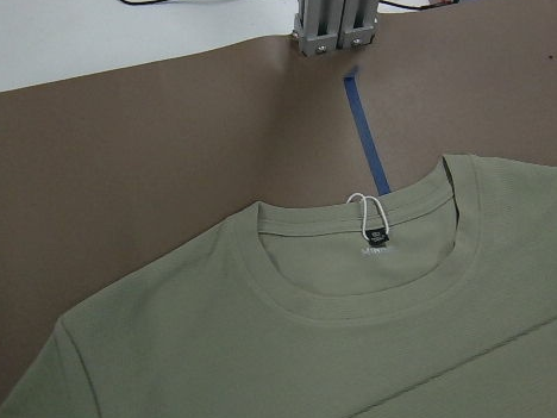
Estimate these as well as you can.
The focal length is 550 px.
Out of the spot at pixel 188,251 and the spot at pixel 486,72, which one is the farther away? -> The spot at pixel 486,72
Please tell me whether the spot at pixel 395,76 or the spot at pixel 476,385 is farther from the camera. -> The spot at pixel 395,76
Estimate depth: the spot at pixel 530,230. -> About 43.2 cm
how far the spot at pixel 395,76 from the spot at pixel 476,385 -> About 26.5 cm
